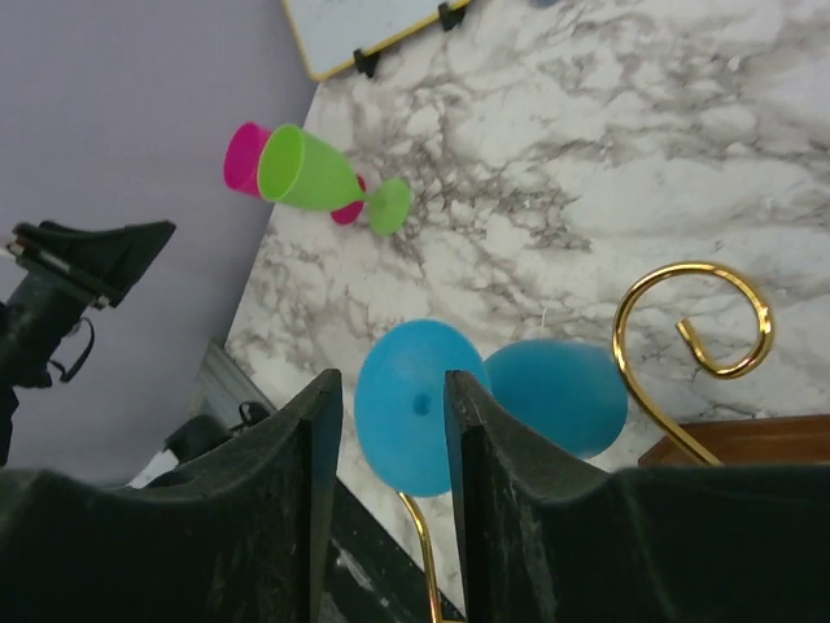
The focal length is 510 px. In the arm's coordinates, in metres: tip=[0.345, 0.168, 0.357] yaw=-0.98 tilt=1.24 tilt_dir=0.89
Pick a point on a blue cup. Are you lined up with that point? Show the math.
Blue cup: pixel (563, 388)
Where the gripper would land, going straight down: (625, 408)
Offset right in the image: about -0.020 m
Offset up in the image: about 0.010 m
Image right, in the arm's axes = (cos(yaw), sin(yaw)) = (cos(-0.98), sin(-0.98)) = (0.557, -0.830)
Image up, in the arm's axes = (-sin(yaw), cos(yaw)) = (0.830, 0.557)
Move = offset right * image right + offset up * image up = -0.020 * (0.557, -0.830) + 0.010 * (0.830, 0.557) = (-0.003, 0.022) m
New position = tip + move = (0.345, 0.168) + (-0.003, 0.022) = (0.342, 0.190) m
Length of the move = sqrt((-0.003)^2 + 0.022^2) = 0.022 m
Lined up (within 0.02 m)? 0.022 >= 0.02, so no
